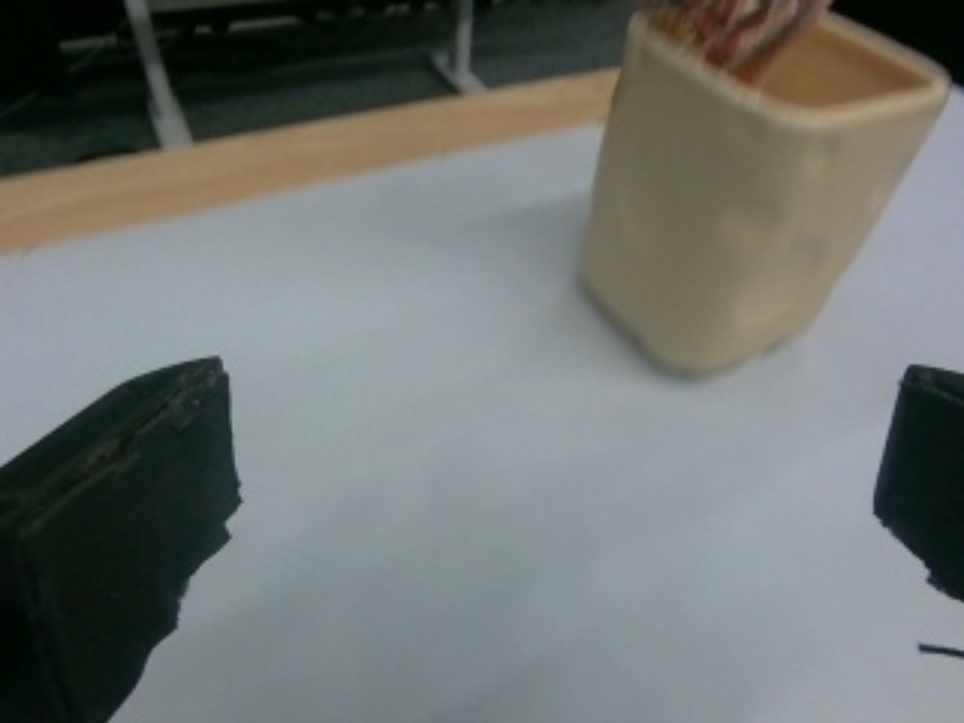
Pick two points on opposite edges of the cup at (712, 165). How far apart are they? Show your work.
Real span ~ 10.1 cm
Edge pixels: (609, 106), (857, 248)
Apparent span = sqrt((857 - 609)**2 + (248 - 106)**2) = 286 px
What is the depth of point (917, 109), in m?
0.191
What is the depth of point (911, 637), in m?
0.194
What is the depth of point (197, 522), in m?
0.079
